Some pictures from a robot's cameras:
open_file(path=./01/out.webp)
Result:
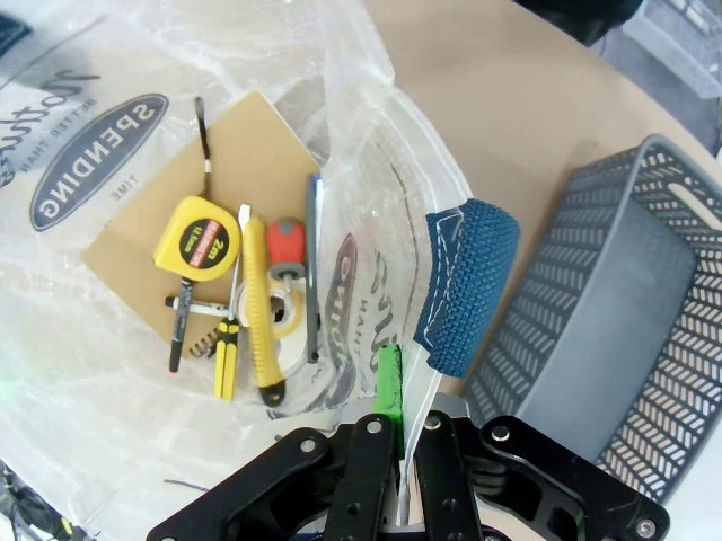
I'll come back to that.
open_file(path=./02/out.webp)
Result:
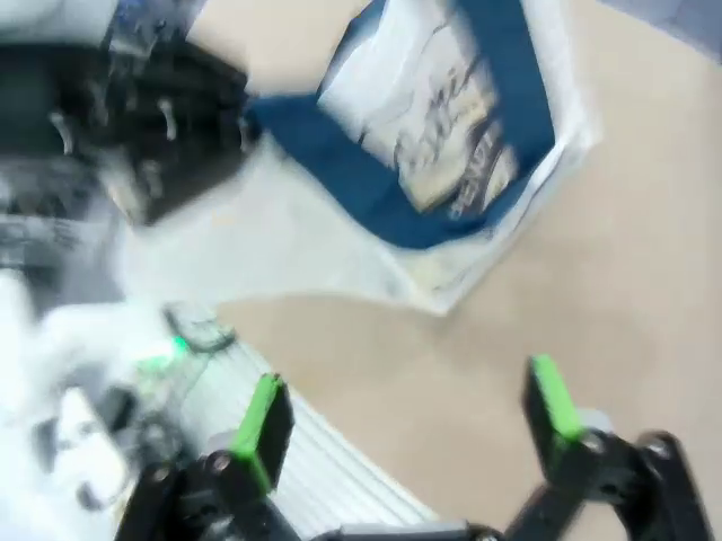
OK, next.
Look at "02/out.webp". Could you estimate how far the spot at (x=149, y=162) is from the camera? 5.7 in
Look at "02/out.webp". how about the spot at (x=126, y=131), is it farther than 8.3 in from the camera No
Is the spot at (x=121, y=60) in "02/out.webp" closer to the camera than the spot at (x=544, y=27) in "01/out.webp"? Yes
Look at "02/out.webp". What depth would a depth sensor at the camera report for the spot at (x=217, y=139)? 6.8 in
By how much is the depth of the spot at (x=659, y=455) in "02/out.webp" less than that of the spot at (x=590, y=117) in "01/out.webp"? 10.1 in
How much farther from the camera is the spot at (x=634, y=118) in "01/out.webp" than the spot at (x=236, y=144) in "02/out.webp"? 5.6 in
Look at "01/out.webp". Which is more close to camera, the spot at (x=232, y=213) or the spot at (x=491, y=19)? The spot at (x=232, y=213)
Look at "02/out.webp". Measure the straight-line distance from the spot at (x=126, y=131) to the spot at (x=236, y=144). 2.1 in
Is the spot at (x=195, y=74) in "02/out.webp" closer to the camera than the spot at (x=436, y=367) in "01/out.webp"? No
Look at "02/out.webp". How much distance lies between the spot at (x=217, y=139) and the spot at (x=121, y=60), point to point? 2.3 in
